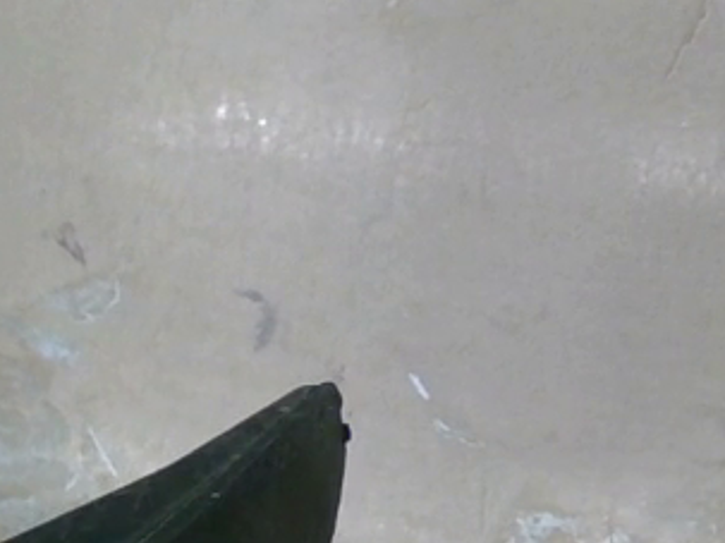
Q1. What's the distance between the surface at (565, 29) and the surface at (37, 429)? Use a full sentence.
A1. The direct distance between the surface at (565, 29) and the surface at (37, 429) works out to 22.1 centimetres.

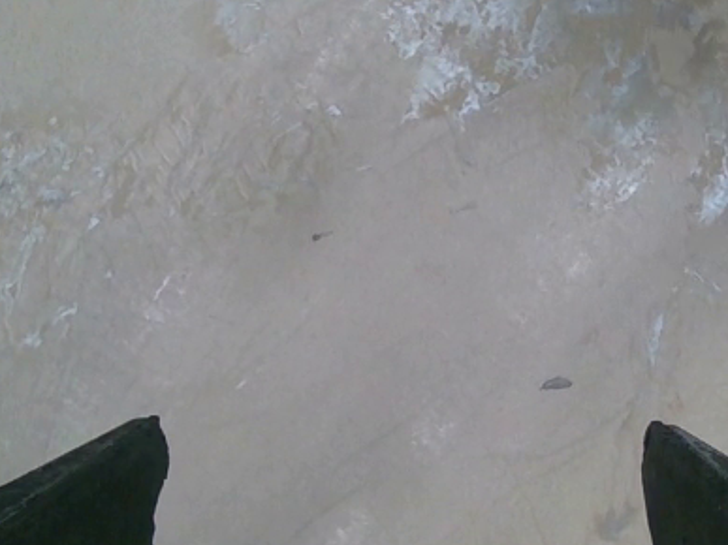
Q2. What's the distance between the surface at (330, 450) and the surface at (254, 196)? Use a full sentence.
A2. The direct distance between the surface at (330, 450) and the surface at (254, 196) works out to 11.4 centimetres.

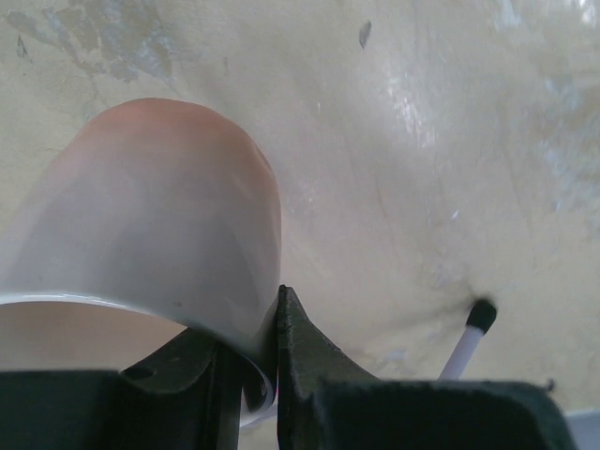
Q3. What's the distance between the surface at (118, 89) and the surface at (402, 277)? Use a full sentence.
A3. The direct distance between the surface at (118, 89) and the surface at (402, 277) works out to 27.0 centimetres.

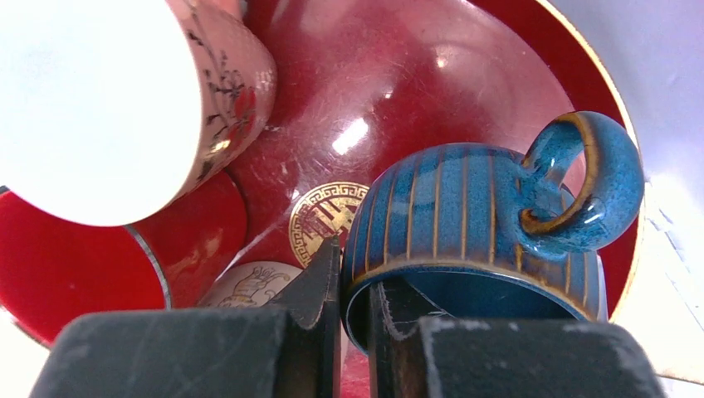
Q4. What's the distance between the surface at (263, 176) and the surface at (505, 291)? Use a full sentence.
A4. The direct distance between the surface at (263, 176) and the surface at (505, 291) works out to 14.6 centimetres.

